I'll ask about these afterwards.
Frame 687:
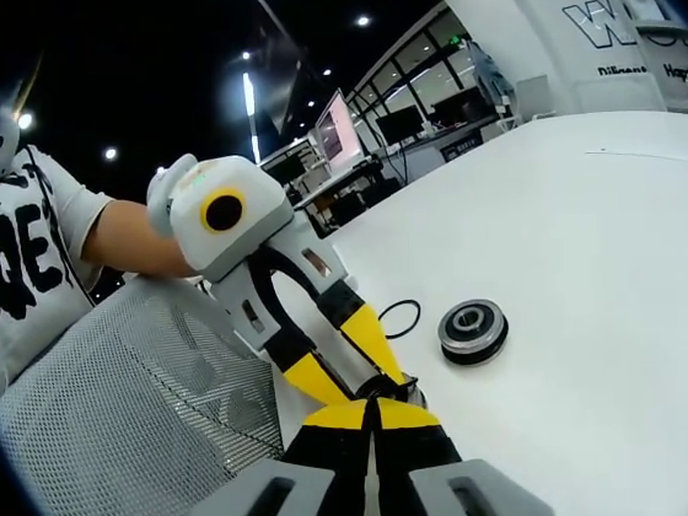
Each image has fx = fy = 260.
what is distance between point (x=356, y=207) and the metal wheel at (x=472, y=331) 328.6 centimetres
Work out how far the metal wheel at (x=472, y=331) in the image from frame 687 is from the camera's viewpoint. 13.2 centimetres
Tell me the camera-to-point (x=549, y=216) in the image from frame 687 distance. 20.7 centimetres
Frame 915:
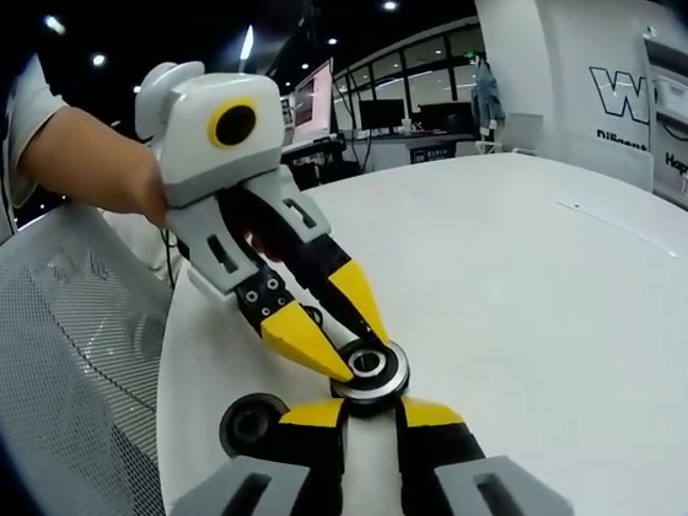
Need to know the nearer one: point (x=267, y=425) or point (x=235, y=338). Point (x=267, y=425)
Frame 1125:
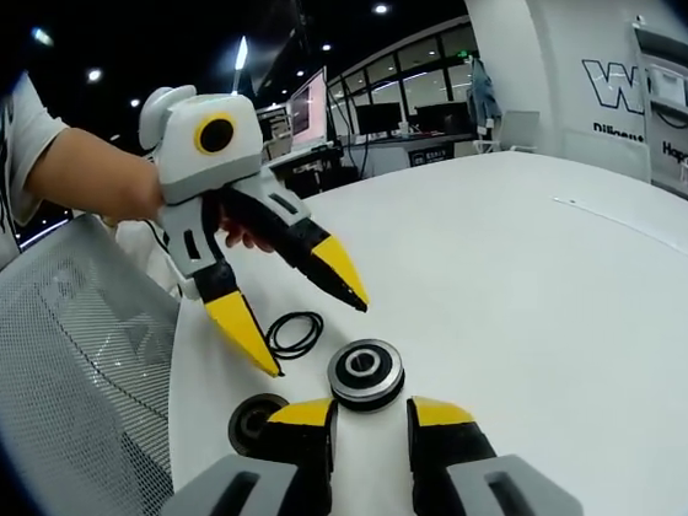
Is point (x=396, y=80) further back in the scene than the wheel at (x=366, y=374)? Yes
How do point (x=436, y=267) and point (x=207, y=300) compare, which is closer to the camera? Point (x=207, y=300)
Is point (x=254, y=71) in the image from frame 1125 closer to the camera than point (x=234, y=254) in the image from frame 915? No
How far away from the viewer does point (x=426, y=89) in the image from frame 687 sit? 320.2 centimetres
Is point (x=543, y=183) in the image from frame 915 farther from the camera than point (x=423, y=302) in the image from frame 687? Yes
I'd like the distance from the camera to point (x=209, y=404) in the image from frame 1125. 14.6 centimetres
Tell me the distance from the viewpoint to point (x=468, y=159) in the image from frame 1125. 76.4 centimetres
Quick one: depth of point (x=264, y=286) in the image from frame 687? 17.4 centimetres
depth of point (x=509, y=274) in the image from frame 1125 19.9 centimetres
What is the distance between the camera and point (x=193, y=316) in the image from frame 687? 26.7 centimetres
